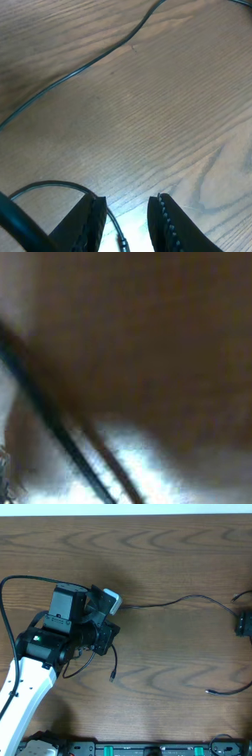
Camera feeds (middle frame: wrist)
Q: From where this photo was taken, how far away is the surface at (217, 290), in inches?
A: About 3.4 inches.
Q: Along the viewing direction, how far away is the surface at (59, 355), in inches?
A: About 3.8 inches.
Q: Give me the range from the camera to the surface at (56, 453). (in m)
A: About 0.104 meters.
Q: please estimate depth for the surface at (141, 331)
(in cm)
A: About 9.2 centimeters.
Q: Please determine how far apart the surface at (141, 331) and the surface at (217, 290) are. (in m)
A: About 0.020 meters.
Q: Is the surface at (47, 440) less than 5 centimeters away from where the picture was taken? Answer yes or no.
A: No.
